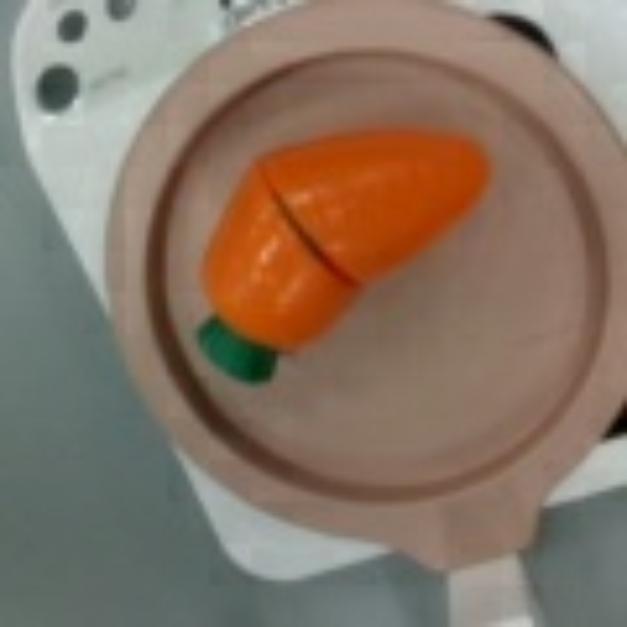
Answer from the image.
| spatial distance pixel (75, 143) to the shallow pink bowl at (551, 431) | 14.3 centimetres. |
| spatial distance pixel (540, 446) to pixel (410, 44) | 10.1 centimetres. |
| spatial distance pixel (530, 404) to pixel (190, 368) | 8.9 centimetres. |
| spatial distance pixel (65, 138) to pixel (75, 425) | 10.2 centimetres. |
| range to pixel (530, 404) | 20.2 centimetres. |
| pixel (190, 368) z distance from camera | 21.1 centimetres. |
